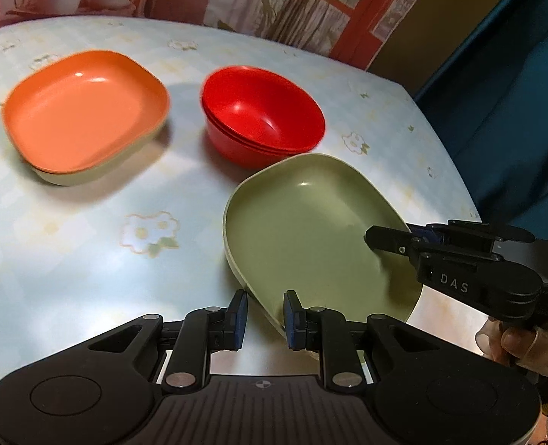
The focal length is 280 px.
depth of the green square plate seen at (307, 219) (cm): 20.0
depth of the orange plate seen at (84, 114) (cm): 19.0
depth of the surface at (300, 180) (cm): 20.5
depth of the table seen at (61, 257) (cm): 14.1
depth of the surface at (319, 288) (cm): 18.3
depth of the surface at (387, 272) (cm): 20.1
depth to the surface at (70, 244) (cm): 14.7
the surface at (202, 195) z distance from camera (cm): 20.5
